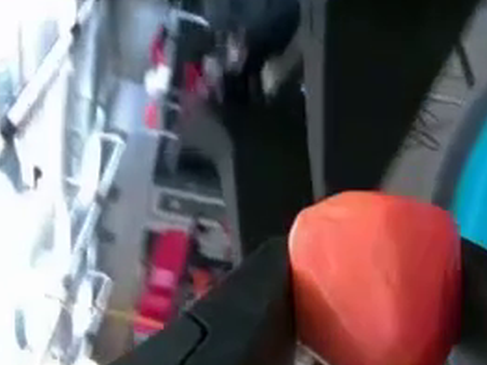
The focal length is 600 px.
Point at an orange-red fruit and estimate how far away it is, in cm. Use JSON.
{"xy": [374, 285], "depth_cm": 8.3}
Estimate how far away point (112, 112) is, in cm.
463.5
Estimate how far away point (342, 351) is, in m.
0.09
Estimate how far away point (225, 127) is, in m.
0.19
